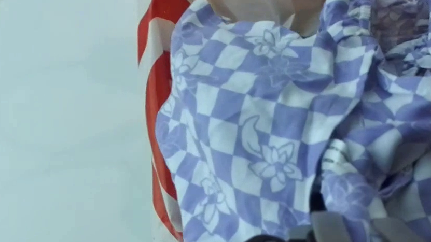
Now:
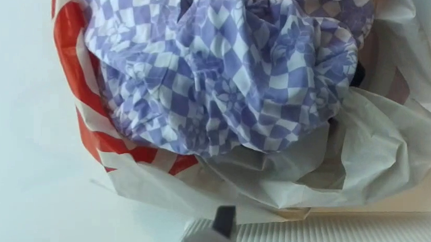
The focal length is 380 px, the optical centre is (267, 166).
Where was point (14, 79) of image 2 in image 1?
[62, 122]
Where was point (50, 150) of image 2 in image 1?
[100, 200]
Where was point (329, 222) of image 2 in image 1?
out of view
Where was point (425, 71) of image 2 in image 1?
out of view
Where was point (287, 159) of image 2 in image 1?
hidden
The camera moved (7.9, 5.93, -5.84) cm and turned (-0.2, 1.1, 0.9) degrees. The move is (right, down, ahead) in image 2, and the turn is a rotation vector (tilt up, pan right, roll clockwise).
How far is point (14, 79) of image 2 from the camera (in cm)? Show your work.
In image 1: (62, 122)
Lens distortion: small
Corrected for the turn = (62, 122) rotated by (0.2, -1.1, -0.9) degrees = (52, 123)
Parallax in y = 123 − 79 = 44 px
Pixels from centre = 123 − 166 = -43 px
Depth = (focal length × move down − pixels from centre × move ahead) / parallax = (380 × 5.93 − (-43) × (-5.84)) / 44 = (2253.4 − 251.12) / 44 = 2002.28 / 44 = 45.5 cm
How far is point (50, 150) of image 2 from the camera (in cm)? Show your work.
In image 1: (100, 200)
Lens distortion: small
Corrected for the turn = (100, 200) rotated by (0.2, -1.1, -0.9) degrees = (92, 202)
Parallax in y = 202 − 150 = 52 px
Pixels from centre = 202 − 166 = 36 px
Depth = (focal length × move down − pixels from centre × move ahead) / parallax = (380 × 5.93 − 36 × (-5.84)) / 52 = (2253.4 − (-210.24)) / 52 = 2463.64 / 52 = 47.4 cm
